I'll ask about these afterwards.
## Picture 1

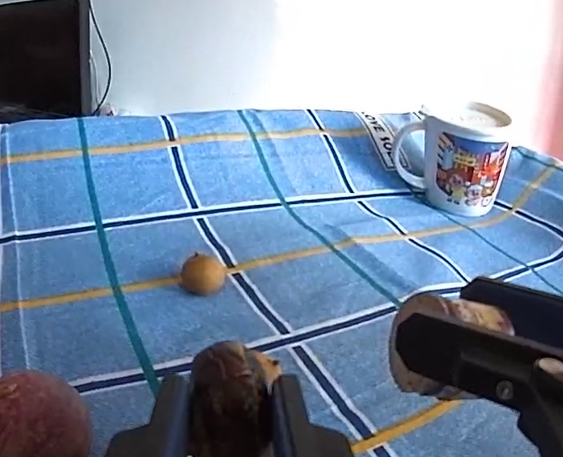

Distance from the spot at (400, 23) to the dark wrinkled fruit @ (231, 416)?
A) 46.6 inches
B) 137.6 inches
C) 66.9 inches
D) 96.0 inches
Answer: A)
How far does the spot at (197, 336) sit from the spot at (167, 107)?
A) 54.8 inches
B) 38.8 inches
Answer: A)
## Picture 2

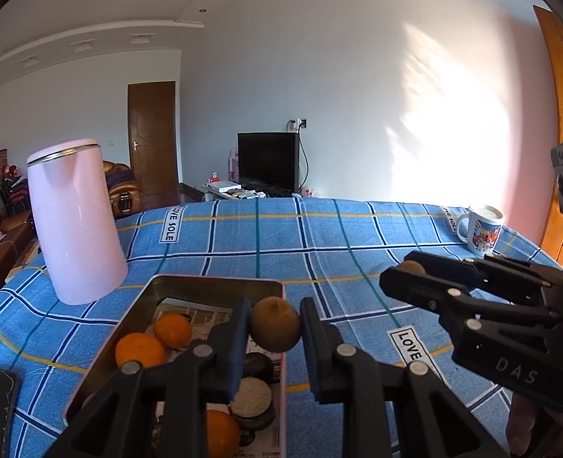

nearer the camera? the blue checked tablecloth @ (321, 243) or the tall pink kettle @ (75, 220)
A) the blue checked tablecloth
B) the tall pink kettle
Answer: B)
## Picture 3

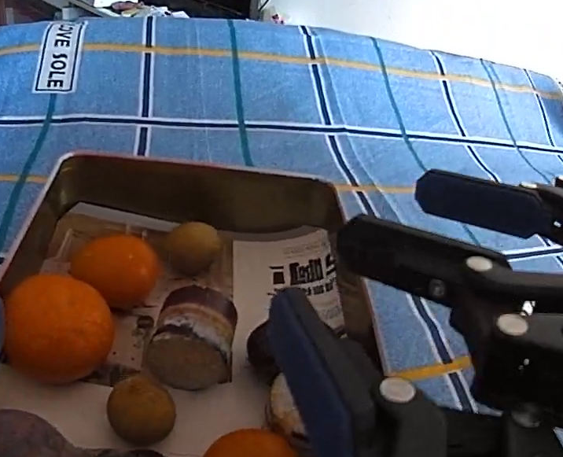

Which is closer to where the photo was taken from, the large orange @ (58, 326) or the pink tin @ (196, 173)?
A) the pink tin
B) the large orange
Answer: B)
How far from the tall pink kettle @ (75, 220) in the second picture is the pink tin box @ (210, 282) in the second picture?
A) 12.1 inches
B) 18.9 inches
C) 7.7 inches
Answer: C)
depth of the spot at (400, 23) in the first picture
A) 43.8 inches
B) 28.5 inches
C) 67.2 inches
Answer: A)
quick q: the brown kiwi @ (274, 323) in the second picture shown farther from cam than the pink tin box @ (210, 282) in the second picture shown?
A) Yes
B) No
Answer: B)
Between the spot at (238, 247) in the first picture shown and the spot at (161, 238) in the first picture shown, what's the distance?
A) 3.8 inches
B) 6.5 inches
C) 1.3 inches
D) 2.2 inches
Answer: D)
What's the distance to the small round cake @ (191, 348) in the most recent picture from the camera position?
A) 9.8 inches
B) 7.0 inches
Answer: B)
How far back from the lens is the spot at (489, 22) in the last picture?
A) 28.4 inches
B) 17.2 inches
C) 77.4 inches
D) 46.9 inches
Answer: D)
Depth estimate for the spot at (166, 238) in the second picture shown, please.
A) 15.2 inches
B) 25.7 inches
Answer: A)
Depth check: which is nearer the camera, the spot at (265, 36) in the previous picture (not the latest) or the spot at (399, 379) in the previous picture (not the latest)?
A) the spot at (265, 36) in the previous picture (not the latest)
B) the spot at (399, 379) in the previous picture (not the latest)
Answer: B)
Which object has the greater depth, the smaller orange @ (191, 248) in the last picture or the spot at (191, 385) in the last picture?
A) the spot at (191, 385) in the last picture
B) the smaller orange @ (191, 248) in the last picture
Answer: B)
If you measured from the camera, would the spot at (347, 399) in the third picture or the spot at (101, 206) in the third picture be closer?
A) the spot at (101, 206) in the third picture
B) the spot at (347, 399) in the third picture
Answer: B)
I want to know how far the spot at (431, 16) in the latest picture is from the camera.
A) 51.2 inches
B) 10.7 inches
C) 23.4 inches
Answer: A)
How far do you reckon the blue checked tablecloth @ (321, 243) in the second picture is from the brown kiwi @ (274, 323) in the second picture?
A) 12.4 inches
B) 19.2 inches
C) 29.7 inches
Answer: A)
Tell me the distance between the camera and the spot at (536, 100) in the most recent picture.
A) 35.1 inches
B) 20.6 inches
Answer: B)
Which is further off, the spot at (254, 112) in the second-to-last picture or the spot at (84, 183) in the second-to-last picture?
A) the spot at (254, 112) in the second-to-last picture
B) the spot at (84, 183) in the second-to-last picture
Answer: A)
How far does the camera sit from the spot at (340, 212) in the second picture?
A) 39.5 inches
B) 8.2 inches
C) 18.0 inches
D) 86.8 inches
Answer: C)
